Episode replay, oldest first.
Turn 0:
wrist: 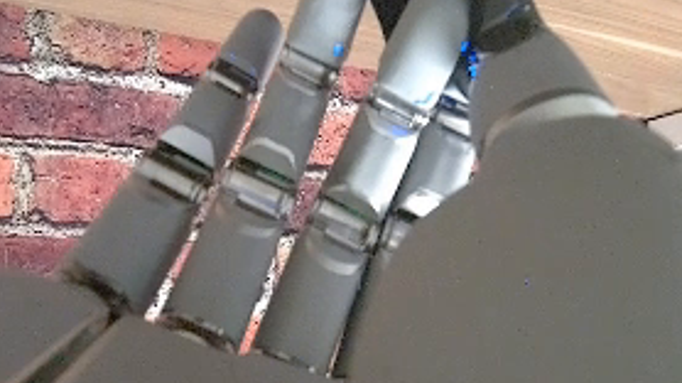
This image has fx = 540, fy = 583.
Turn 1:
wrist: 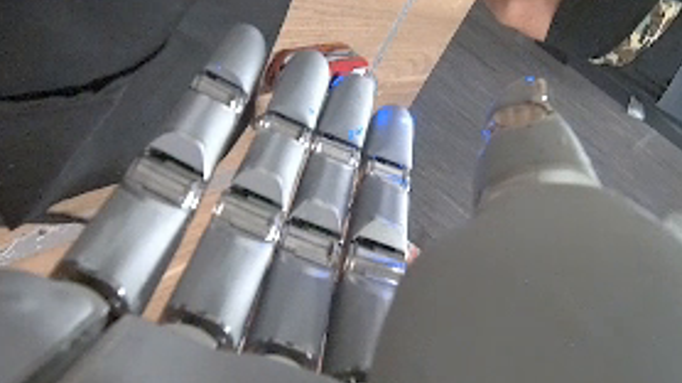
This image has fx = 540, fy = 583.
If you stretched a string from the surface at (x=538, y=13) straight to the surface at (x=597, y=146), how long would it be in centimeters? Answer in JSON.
{"estimate_cm": 82.9}

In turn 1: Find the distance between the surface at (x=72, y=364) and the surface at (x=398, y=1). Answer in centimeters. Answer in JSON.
{"estimate_cm": 50.0}

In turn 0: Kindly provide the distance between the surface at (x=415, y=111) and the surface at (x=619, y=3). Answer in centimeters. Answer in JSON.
{"estimate_cm": 43.5}

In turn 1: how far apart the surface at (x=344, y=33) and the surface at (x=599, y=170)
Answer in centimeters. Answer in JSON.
{"estimate_cm": 153.2}

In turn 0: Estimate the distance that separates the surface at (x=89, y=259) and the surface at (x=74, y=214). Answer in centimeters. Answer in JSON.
{"estimate_cm": 45.7}

